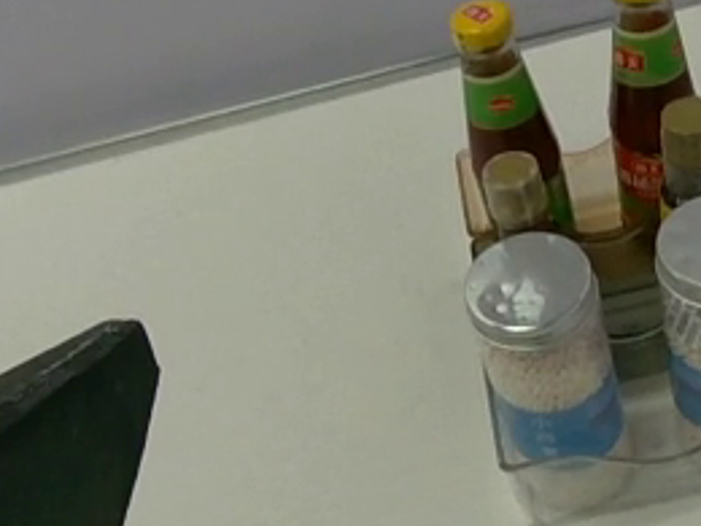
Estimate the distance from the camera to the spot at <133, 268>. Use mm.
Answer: roughly 776 millimeters
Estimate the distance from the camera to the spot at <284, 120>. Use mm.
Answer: roughly 855 millimeters
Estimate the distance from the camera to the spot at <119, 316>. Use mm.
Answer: roughly 745 millimeters
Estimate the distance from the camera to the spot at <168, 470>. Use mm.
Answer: roughly 642 millimeters
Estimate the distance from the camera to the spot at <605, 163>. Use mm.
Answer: roughly 665 millimeters
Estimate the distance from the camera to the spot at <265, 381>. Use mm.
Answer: roughly 668 millimeters
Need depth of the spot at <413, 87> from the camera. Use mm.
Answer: roughly 836 millimeters
